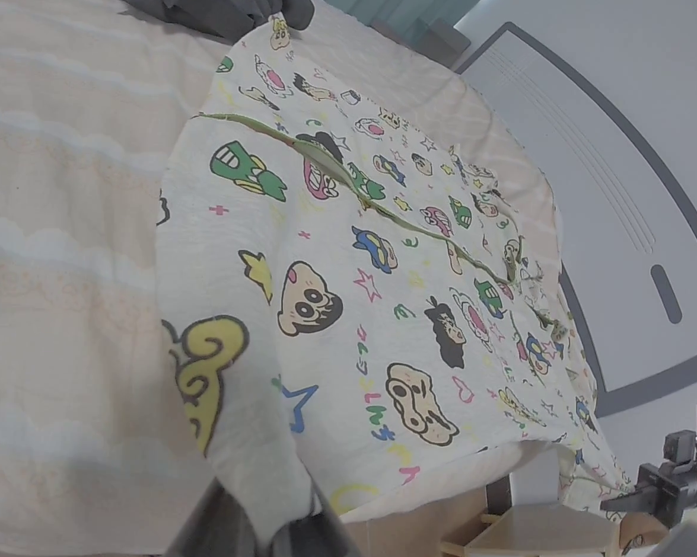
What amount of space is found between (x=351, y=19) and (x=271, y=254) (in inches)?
49.43

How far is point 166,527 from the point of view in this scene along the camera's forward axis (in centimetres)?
9.1

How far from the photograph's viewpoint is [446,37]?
1322 millimetres

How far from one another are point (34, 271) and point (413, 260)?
0.743 ft

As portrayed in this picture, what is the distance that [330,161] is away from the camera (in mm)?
208

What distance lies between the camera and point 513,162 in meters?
0.668

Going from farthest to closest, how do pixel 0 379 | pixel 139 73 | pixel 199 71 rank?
1. pixel 199 71
2. pixel 139 73
3. pixel 0 379

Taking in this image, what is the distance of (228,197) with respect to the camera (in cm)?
12.5

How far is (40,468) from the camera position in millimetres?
61

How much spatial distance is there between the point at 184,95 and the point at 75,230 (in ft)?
0.498

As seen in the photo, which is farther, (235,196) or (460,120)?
(460,120)

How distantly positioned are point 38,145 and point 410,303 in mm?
238

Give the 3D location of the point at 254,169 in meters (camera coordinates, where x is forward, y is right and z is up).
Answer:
(0.147, -0.046, 0.057)

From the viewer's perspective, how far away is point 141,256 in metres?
0.119

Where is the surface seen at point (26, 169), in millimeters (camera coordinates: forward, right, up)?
(93, -154, 59)

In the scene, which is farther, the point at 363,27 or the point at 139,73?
the point at 363,27

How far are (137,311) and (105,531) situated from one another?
9.9 centimetres

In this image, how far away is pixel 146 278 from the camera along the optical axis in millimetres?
115

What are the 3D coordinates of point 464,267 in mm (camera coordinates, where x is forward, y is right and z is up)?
(291, 109, 10)

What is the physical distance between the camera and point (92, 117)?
133mm

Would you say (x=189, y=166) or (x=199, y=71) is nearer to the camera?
(x=189, y=166)

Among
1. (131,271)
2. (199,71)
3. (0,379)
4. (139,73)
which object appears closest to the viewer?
(0,379)

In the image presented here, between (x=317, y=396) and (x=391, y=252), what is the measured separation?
121 mm
